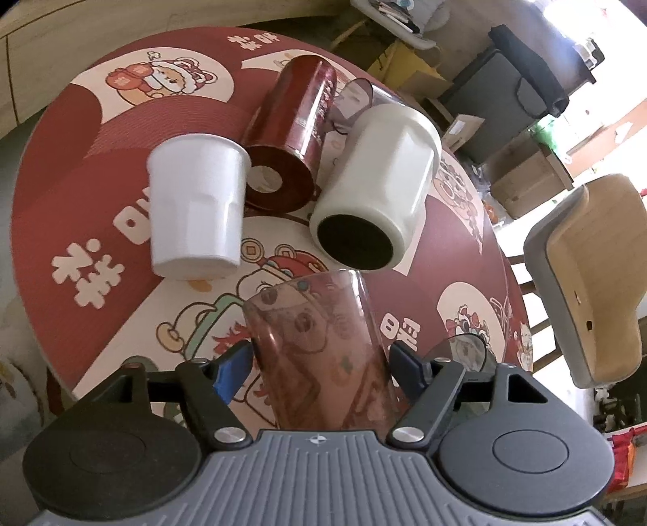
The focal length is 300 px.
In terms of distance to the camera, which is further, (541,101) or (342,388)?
(541,101)

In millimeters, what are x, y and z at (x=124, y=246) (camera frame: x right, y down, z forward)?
(-116, -17, 154)

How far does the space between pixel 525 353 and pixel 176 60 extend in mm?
678

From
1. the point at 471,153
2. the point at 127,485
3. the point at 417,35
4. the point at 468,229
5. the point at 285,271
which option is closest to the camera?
the point at 127,485

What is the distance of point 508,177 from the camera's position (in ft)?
4.811

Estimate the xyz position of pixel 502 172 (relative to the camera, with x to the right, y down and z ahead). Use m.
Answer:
(1.113, -0.619, 1.510)

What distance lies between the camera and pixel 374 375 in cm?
12.4

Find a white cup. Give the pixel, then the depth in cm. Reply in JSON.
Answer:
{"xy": [196, 206], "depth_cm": 13.1}

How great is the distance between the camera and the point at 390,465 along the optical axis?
0.050 metres

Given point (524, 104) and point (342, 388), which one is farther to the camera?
point (524, 104)

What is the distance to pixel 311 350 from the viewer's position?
12.3 centimetres

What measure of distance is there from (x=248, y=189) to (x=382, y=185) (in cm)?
8.8

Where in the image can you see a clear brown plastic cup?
(320,352)

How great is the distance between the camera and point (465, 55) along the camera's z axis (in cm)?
117.5

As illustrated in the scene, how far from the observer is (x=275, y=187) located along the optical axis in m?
0.192

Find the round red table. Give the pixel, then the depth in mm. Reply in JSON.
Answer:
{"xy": [81, 170], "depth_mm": 151}

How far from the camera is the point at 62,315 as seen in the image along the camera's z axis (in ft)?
0.394

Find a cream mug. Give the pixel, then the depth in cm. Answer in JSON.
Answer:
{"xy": [376, 186], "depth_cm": 17.9}

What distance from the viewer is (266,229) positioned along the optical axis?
20.8cm

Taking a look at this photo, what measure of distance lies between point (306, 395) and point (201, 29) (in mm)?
435

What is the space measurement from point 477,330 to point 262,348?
255 millimetres

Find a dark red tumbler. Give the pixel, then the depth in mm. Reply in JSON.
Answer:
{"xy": [291, 134], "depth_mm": 179}
